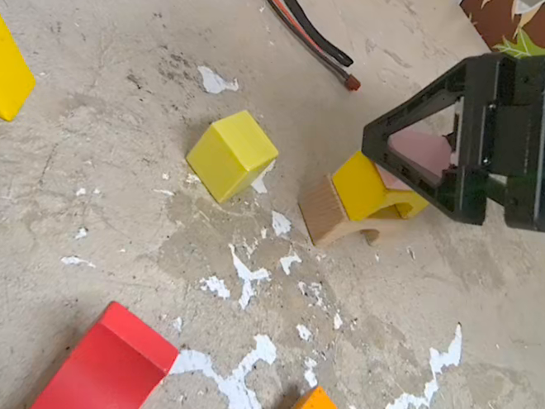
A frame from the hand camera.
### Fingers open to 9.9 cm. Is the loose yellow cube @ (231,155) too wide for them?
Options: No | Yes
No

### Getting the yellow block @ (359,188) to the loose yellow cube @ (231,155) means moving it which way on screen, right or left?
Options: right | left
left

